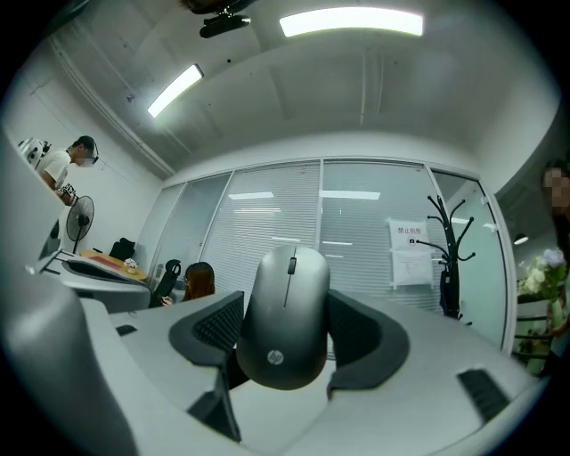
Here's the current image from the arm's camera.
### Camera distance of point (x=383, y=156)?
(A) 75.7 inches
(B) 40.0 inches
B

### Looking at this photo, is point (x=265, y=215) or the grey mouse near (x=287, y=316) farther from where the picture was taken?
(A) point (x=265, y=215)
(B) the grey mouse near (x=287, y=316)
A

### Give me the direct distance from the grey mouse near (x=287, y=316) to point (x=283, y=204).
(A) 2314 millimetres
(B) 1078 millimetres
B

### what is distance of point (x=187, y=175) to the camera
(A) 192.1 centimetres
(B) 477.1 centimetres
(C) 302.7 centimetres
A

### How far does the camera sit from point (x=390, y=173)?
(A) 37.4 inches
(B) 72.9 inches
A

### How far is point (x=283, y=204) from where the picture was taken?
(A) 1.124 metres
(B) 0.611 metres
A

